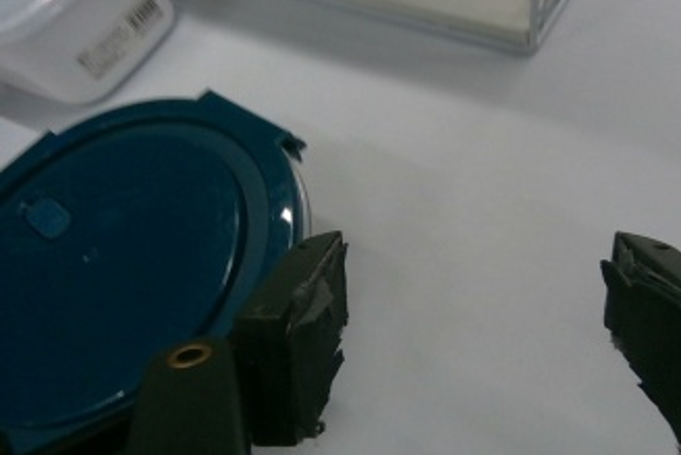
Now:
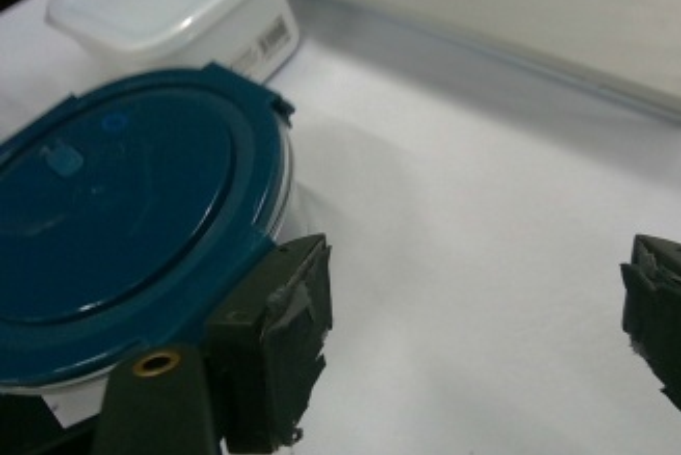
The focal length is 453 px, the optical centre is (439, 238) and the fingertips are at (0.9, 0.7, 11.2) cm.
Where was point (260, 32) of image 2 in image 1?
[127, 7]
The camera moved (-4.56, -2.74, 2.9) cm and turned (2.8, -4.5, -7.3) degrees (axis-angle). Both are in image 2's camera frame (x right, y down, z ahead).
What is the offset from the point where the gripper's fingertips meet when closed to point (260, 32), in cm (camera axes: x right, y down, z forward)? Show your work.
Match in image 1: (127, 7)
Lens distortion: small
With the camera's turn undone = (127, 7) rotated by (-2.8, 4.5, 7.3) degrees = (211, 11)
Parallax in x = 211 − 260 = -49 px
Pixels from centre = 211 − 439 = -228 px
Depth = (focal length × move right − pixels from centre × move ahead) / parallax = (453 × (-4.56) − (-228) × 2.9) / (-49) = (-2065.68 − (-661.2)) / (-49) = -1404.48 / (-49) = 28.7 cm
Right of the camera ≈ -11.5 cm
Down from the camera ≈ -13.2 cm
Offset = (right, down, depth) − fingertips = (-11.5, -13.2, 28.7) − (0.9, 0.7, 11.2) = (-12.4, -13.9, 17.5) cm
Between the fingers? no
